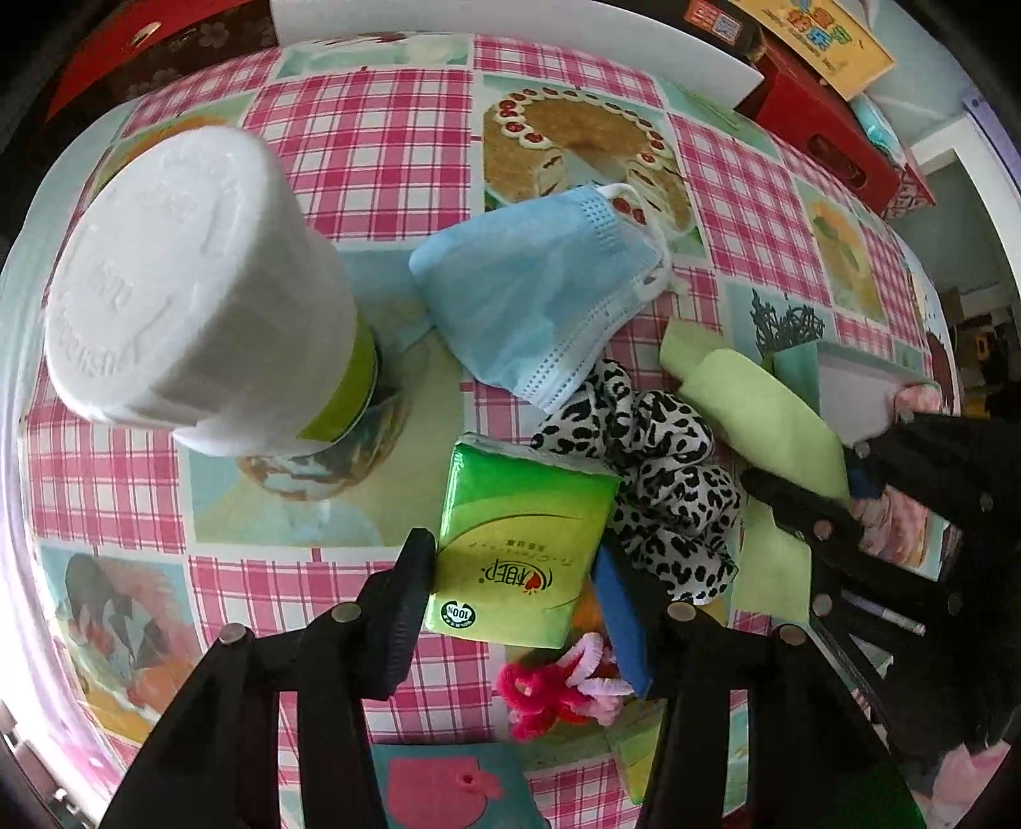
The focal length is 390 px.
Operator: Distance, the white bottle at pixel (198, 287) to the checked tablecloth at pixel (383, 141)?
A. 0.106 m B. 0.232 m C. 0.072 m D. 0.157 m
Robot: D. 0.157 m
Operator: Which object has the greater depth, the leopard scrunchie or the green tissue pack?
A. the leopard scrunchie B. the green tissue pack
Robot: A. the leopard scrunchie
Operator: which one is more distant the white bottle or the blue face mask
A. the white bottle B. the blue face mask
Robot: B. the blue face mask
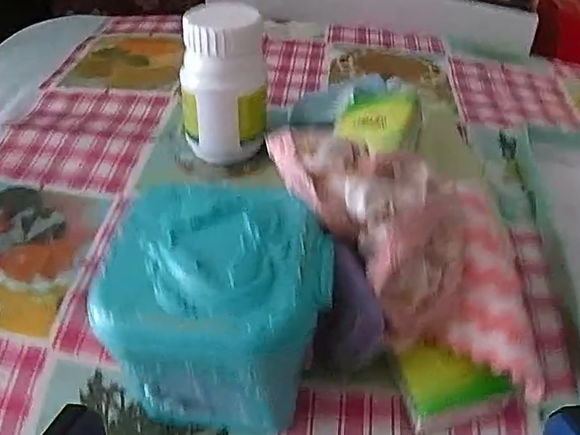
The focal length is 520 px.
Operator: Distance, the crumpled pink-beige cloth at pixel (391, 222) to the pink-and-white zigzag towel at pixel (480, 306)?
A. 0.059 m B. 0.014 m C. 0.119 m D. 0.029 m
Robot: A. 0.059 m
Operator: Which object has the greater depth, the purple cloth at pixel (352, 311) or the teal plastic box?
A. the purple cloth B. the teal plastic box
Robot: A. the purple cloth
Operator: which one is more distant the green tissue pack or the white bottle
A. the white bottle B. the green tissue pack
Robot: A. the white bottle
